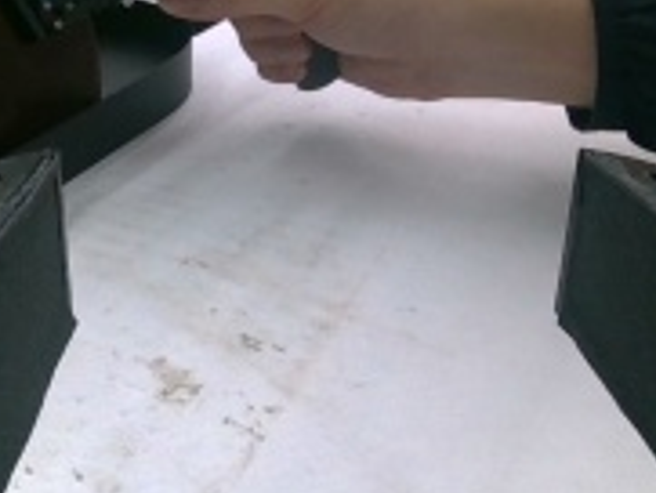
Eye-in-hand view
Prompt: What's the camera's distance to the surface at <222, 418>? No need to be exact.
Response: 0.24 metres

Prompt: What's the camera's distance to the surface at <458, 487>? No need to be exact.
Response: 0.23 metres

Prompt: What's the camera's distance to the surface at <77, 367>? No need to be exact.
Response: 0.25 metres

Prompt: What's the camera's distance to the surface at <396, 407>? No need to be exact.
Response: 0.25 metres

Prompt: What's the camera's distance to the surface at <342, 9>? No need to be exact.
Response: 0.32 metres

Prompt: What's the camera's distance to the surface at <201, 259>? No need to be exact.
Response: 0.31 metres

